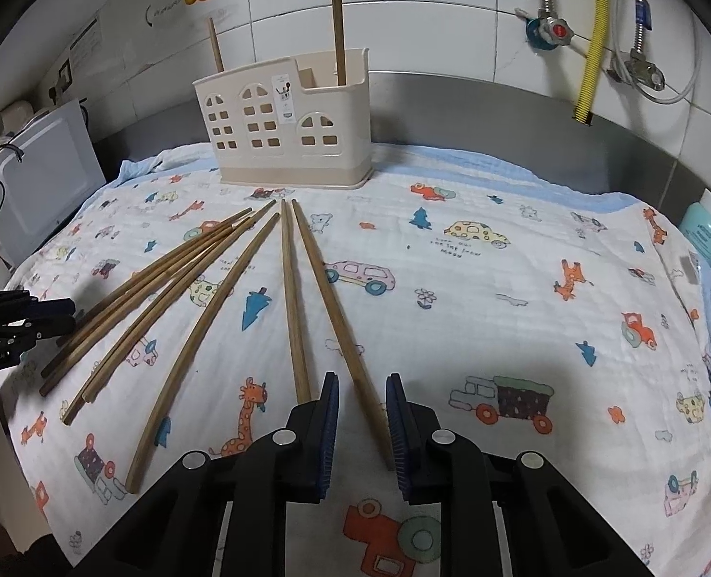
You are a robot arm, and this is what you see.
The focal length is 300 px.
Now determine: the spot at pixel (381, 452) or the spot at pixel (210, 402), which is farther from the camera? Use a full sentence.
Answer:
Of the two, the spot at pixel (381, 452) and the spot at pixel (210, 402), the farther is the spot at pixel (210, 402).
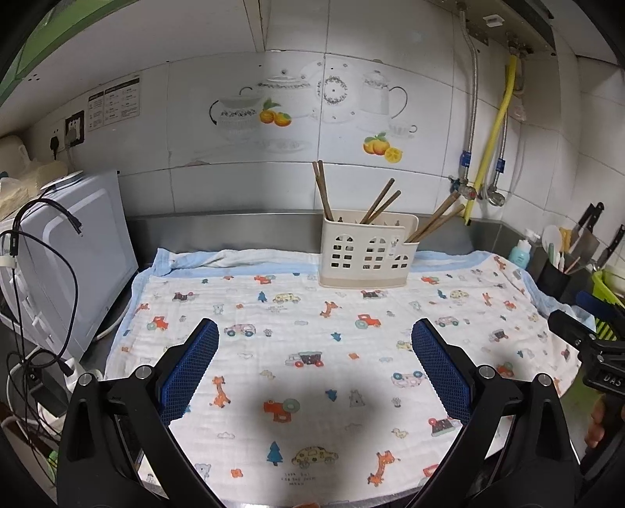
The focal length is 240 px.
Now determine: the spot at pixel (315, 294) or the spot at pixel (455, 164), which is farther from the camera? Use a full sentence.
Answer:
Of the two, the spot at pixel (315, 294) and the spot at pixel (455, 164), the farther is the spot at pixel (455, 164).
